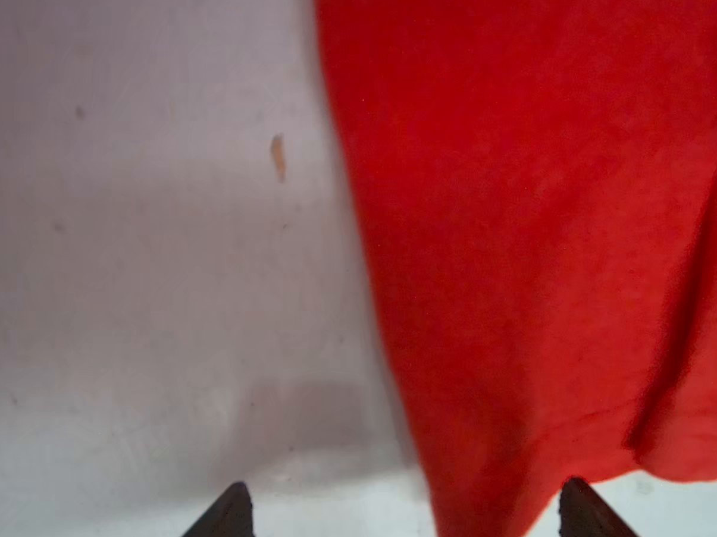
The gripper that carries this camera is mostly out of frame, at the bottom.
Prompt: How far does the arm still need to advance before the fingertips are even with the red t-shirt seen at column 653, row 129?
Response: That'd be 0.044 m.

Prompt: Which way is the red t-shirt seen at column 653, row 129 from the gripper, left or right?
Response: Right.

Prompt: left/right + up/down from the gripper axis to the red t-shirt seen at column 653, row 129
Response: You'd move 0.066 m to the right and 0.074 m up.

